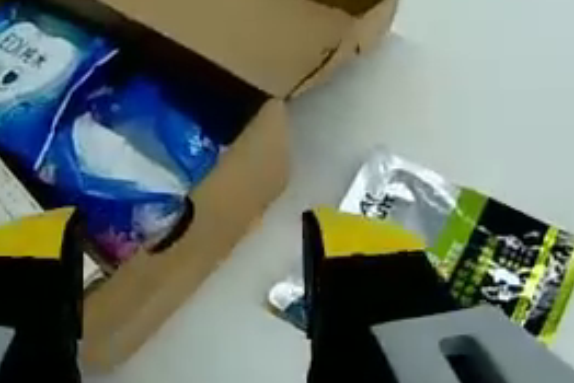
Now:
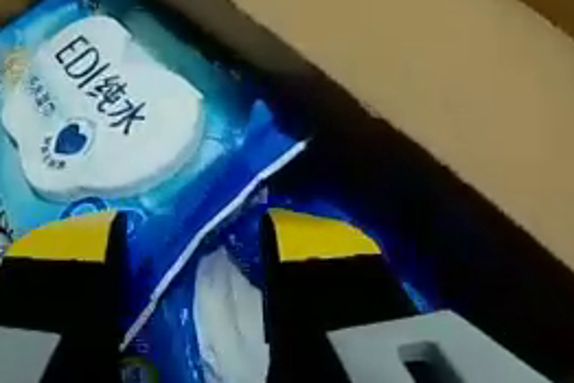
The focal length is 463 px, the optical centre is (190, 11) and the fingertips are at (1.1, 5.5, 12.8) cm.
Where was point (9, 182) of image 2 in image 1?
out of view
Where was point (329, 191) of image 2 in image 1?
[135, 77]
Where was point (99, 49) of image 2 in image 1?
[22, 37]
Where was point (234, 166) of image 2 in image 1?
[86, 65]
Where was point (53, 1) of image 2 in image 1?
out of view
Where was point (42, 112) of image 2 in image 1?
out of view
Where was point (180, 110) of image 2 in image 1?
[63, 52]
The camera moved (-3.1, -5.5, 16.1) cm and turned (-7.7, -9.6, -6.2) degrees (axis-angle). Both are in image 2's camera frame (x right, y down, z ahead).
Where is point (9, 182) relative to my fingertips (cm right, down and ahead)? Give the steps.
Same point in image 1: out of view, so can't triangulate
Depth by eye ≈ 17.1 cm
Right of the camera ≈ -7.5 cm
Down from the camera ≈ 7.1 cm
From the fingertips = (right, down, depth) − fingertips = (-7.5, 7.1, 17.1) − (1.1, 5.5, 12.8) = (-8.6, 1.6, 4.3) cm
Would the fingertips close on that exact spot? no
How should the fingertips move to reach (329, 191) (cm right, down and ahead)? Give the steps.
Same point in image 1: (135, 77)
Lens distortion: too large to triangulate
Depth by eye ≈ 13.3 cm
Right of the camera ≈ 4.4 cm
Down from the camera ≈ 5.7 cm
From the fingertips = (right, down, depth) − fingertips = (4.4, 5.7, 13.3) − (1.1, 5.5, 12.8) = (3.3, 0.2, 0.5) cm
Would the fingertips close on that exact spot? maybe
